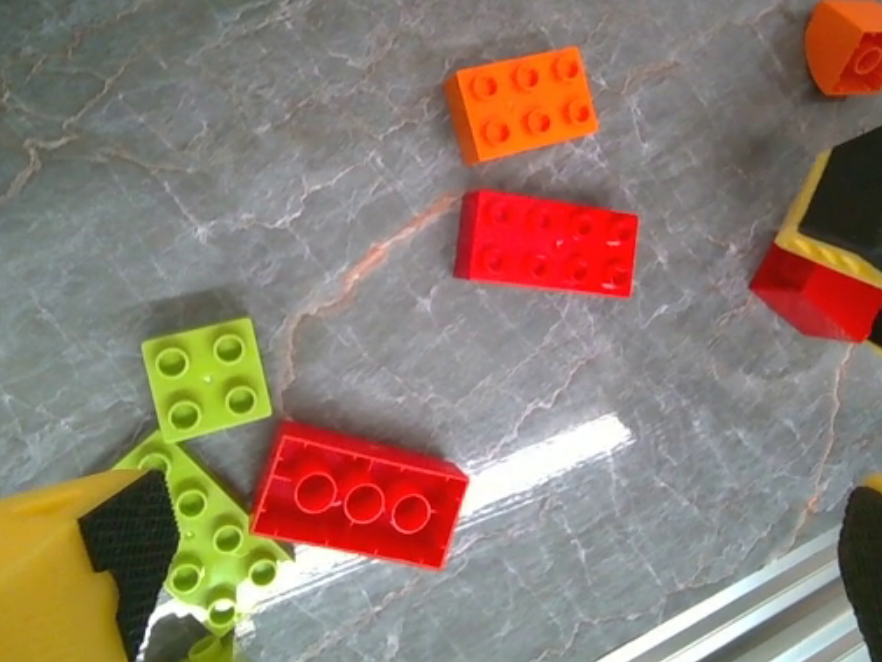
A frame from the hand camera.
With the orange brick seen at x=524, y=102 and the upturned red brick seen at x=359, y=491 compared, the object at the smaller distance from the fingertips is the upturned red brick.
From the long red brick seen at x=546, y=244, the jaws are off to the left as seen in the photo.
Vertical direction of the orange brick seen at x=524, y=102 from the long red brick seen at x=546, y=244 in the frame: up
